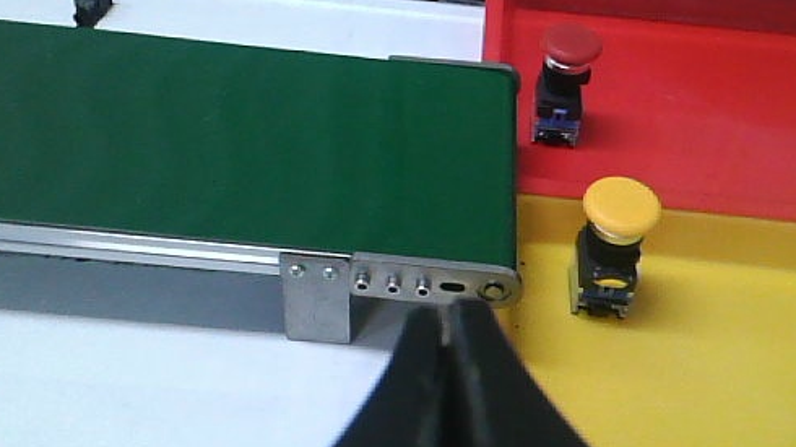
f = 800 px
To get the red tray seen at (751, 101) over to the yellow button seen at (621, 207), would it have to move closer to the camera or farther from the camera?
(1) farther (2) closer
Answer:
2
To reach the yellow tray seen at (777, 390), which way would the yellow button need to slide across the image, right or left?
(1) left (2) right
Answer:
2
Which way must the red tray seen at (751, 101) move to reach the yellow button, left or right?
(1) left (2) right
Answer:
1
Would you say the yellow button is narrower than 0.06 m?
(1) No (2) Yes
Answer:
2
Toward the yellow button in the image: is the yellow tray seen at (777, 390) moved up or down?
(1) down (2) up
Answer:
2
